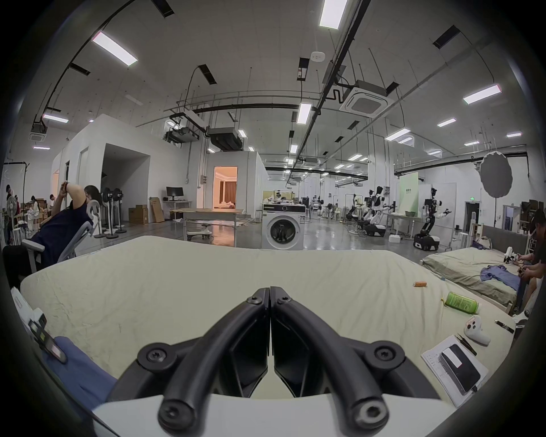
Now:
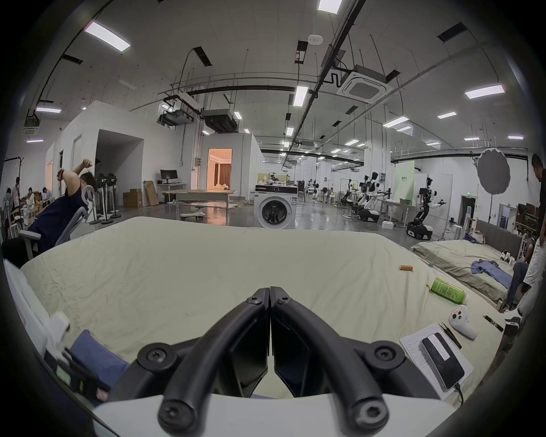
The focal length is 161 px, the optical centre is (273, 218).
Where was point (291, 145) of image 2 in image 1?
[295, 162]
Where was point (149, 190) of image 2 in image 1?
[155, 206]
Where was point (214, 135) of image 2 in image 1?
[220, 153]
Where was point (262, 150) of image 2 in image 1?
[266, 168]
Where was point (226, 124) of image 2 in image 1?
[231, 142]
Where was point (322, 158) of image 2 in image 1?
[326, 174]
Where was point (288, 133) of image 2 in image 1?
[292, 150]
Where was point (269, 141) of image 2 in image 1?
[273, 158]
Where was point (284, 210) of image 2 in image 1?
[292, 229]
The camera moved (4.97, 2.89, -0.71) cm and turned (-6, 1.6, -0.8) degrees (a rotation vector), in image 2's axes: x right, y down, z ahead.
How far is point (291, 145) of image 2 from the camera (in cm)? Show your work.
Same point in image 1: (295, 162)
Lens distortion: too large to triangulate
Estimated depth ~ 785.9 cm
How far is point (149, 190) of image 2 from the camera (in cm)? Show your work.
Same point in image 1: (155, 206)
Lens distortion: too large to triangulate
Estimated depth ~ 442.8 cm
